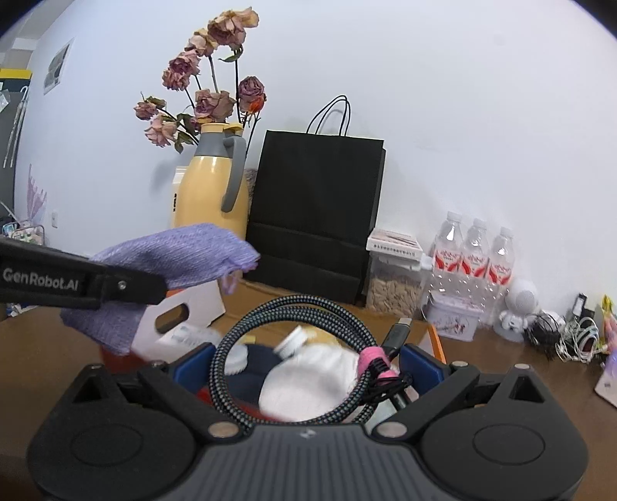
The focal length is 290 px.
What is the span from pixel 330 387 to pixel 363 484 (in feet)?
0.66

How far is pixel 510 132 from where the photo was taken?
46.7cm

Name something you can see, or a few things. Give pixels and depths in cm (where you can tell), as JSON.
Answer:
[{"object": "box", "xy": [433, 335], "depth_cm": 32.9}, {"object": "coiled braided cable", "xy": [246, 335]}, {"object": "pouch", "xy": [181, 250], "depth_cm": 16.4}]

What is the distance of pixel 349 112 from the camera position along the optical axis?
0.58m

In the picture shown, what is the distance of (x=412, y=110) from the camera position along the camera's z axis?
532mm

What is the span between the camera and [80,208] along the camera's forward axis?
987mm

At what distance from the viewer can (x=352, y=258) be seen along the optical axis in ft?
1.77

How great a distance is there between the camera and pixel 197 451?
4.8 centimetres

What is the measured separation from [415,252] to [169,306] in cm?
38.8

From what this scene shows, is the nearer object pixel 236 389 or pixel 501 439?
pixel 501 439

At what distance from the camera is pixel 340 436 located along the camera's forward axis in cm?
5.4

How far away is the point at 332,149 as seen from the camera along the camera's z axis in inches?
20.19

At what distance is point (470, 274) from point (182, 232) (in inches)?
21.69

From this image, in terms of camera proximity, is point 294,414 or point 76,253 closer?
point 294,414

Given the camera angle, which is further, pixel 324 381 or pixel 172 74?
pixel 172 74

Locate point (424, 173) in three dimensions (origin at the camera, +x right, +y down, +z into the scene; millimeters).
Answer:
(254, -229, 563)

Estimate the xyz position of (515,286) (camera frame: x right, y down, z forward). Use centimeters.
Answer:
(44.7, 2.0, 50.2)
